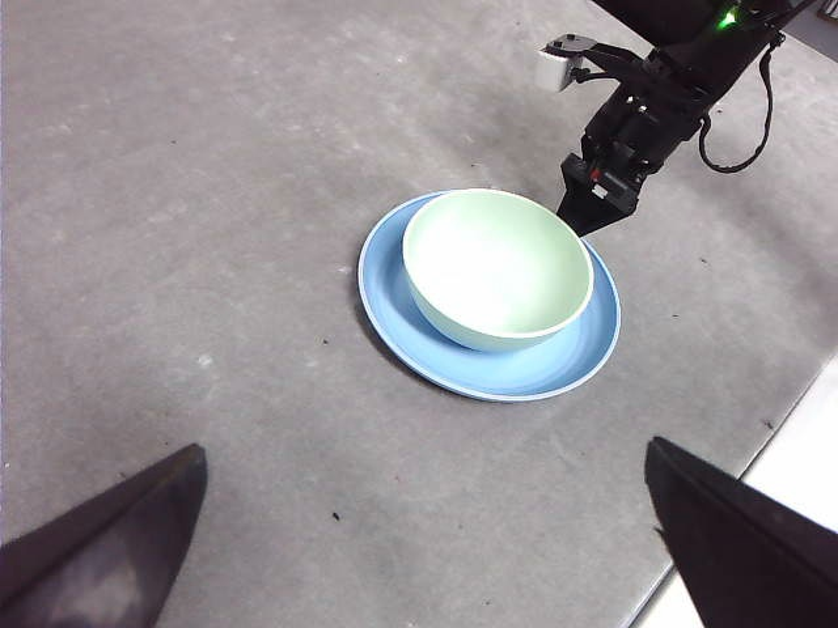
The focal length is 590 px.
In which lateral direction, left or right, does the blue plate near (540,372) sit relative to the gripper? Answer: From what I can see, right.
In this image, is the bowl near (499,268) less than 20 centimetres from the tips of the fingers? True or false? Answer: False.
How much further along its pointing direction must the tool tip go to reach the level of the blue plate in cm? Answer: About 28.1 centimetres along the axis.
